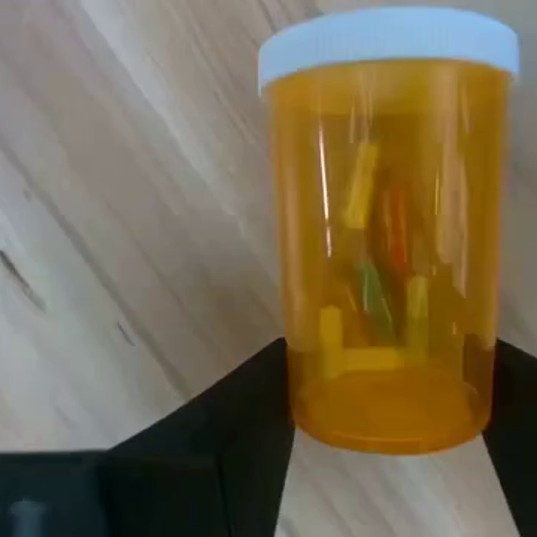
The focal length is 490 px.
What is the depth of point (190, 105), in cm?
11.1
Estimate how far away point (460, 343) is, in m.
0.086
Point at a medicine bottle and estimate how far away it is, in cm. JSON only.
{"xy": [387, 237], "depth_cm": 8.2}
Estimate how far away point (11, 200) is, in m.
0.114
